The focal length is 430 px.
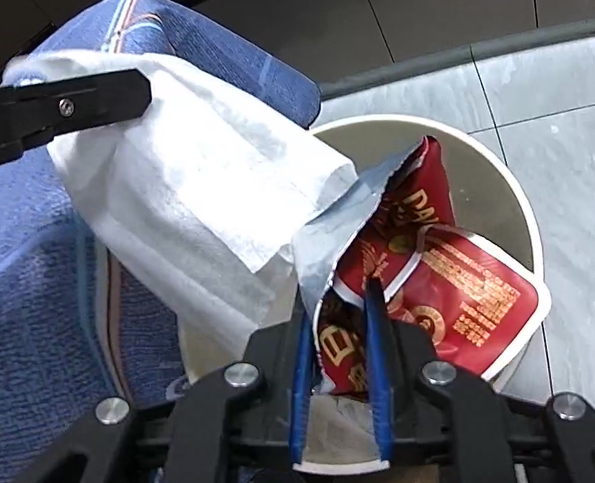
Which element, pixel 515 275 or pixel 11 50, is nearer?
pixel 515 275

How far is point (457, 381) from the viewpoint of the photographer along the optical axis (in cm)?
7.6

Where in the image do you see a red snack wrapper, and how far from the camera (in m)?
[449,279], 0.126 m

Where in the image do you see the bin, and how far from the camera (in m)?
(518, 210), 0.177 m

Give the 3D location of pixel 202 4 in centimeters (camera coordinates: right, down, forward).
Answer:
(-20.7, -47.6, 75.8)

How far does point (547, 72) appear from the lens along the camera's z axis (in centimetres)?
72.7

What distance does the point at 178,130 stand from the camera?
0.140 metres

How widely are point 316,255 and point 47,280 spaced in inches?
5.11

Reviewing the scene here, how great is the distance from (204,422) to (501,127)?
2.693ft

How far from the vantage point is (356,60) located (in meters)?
0.872

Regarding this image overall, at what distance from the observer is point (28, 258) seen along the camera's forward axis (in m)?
0.165

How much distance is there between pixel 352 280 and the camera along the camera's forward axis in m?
0.113

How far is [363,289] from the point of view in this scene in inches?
4.46

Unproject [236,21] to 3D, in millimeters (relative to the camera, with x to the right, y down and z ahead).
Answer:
(-138, -454, 796)

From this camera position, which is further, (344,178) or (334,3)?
(334,3)

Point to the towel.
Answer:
(200,196)

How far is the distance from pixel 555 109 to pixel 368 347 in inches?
31.86

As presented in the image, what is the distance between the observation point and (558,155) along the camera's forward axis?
64.9cm

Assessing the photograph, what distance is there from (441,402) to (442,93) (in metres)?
0.890

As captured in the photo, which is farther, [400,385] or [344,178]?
[344,178]
